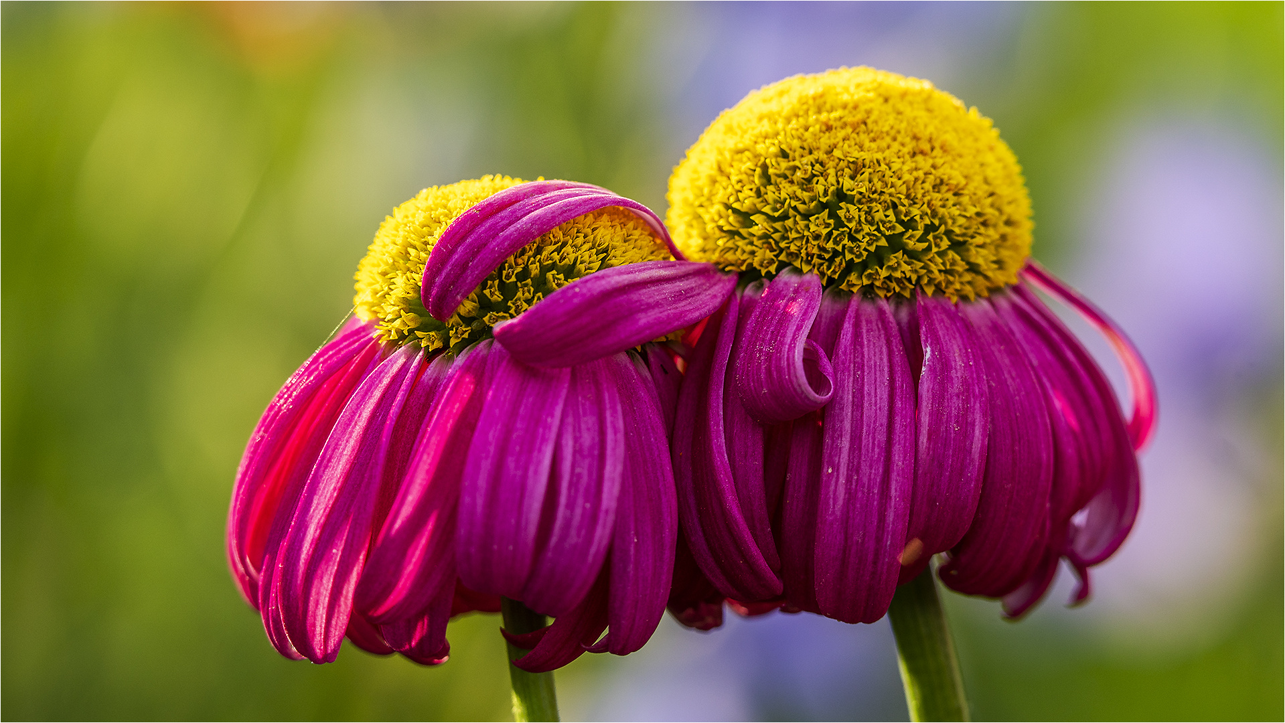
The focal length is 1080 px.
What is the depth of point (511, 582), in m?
0.052
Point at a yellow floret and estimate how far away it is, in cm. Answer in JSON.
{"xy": [856, 189], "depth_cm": 6.1}
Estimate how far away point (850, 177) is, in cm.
6.2
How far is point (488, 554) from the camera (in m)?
0.051
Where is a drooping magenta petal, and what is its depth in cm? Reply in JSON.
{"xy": [864, 469], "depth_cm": 5.6}
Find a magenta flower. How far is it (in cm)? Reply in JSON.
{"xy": [884, 365], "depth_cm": 5.9}
